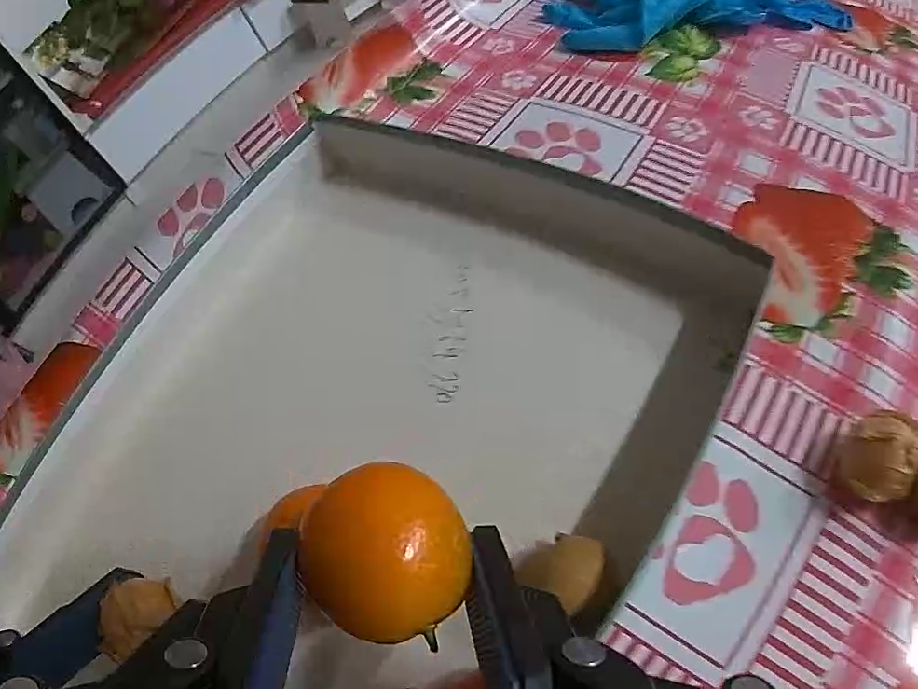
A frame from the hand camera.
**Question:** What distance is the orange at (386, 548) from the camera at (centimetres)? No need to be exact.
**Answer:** It's about 10 centimetres away.

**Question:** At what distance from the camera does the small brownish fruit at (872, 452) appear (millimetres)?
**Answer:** It's about 121 millimetres away.

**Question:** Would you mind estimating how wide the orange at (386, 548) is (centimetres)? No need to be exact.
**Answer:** It measures about 3 centimetres.

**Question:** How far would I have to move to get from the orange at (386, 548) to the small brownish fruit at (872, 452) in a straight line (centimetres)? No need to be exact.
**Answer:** They're about 14 centimetres apart.

